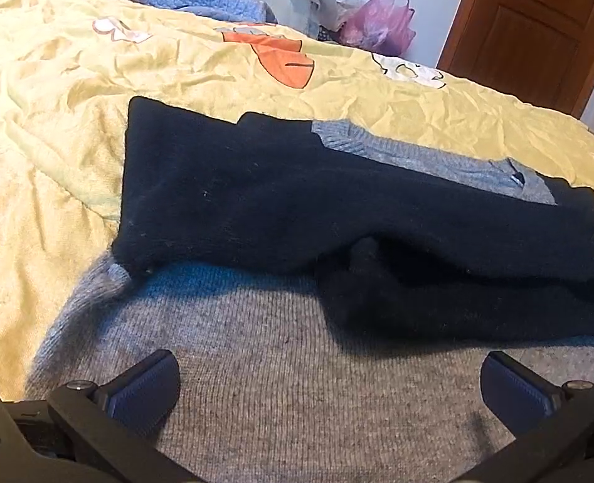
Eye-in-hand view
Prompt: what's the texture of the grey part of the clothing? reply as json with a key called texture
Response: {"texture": "ribbed knit"}

Prompt: Give me the range from the camera to the yellow bed cover located at column 24, row 90.
Response: I'd say 27.1 cm.

Prompt: which one is more distant the sweater located at column 313, row 378 or the dark blue sleeve located at column 275, row 202
Response: The dark blue sleeve.

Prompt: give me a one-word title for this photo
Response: laundry

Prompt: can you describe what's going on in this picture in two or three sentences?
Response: a grey and black knit sweater is laid out on a bed with a yellow printed cover, with its dark sleeves folded across it. two gripper fingers with dark blue pads reach in from the bottom corners. behind the bed there's a pink plastic bag and a brown door.

